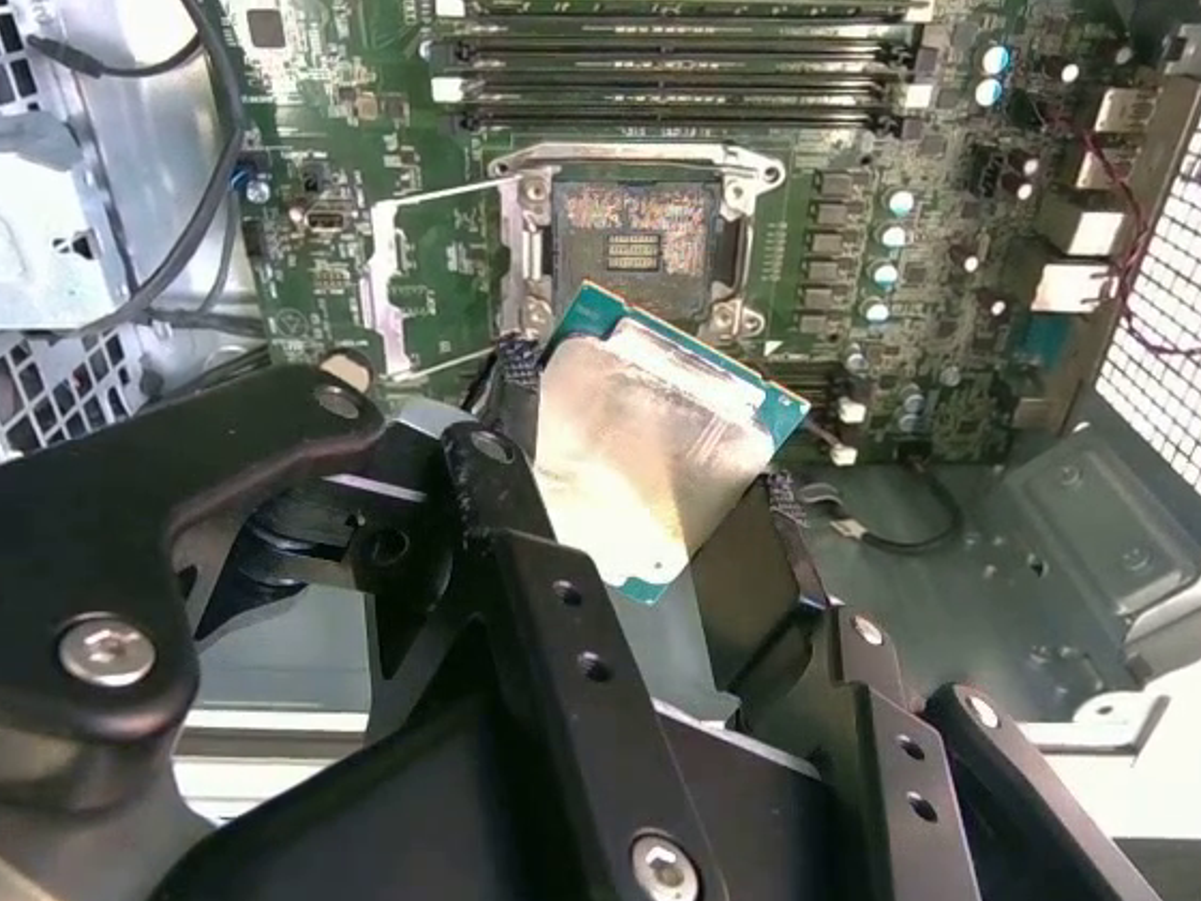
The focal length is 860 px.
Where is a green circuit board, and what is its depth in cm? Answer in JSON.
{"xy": [397, 99], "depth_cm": 28.3}
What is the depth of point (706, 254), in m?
0.31
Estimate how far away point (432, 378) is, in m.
0.34
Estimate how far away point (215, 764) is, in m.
0.26
